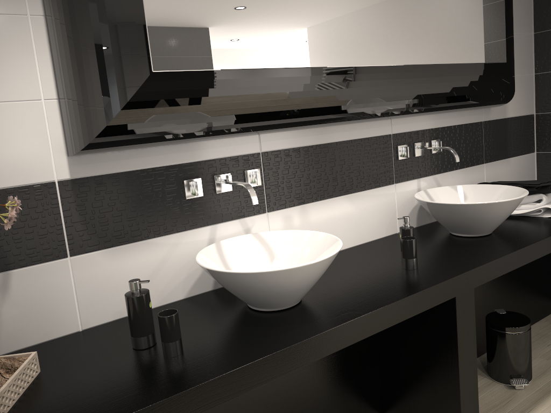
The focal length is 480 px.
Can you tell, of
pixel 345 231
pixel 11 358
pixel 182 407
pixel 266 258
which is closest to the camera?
pixel 182 407

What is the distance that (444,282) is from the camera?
1.89 meters

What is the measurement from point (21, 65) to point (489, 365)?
8.84 feet

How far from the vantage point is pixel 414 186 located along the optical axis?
2746 mm

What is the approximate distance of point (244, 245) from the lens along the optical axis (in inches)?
80.4

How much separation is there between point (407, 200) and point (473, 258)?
661mm

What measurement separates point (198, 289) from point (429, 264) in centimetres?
101

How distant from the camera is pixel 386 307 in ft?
5.60

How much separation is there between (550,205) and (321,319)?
5.91 feet

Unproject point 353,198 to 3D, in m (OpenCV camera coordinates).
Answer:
(0.41, 0.04, 2.48)

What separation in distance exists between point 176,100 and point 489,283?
2259 mm

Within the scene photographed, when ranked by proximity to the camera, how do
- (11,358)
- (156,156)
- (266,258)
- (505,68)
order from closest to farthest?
1. (11,358)
2. (156,156)
3. (266,258)
4. (505,68)

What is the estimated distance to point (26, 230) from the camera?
5.35 feet

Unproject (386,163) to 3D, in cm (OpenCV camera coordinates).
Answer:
(61, -15, 261)

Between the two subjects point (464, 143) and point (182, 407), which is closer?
point (182, 407)

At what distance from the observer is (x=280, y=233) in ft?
6.83

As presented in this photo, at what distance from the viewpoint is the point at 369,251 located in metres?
2.38

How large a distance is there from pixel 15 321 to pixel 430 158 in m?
2.24

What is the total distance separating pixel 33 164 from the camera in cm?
163

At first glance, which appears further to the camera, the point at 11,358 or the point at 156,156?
the point at 156,156

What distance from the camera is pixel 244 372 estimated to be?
1.38 m

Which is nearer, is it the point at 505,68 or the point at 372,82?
the point at 372,82

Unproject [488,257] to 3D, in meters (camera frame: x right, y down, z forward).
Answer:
(0.95, 0.30, 2.12)
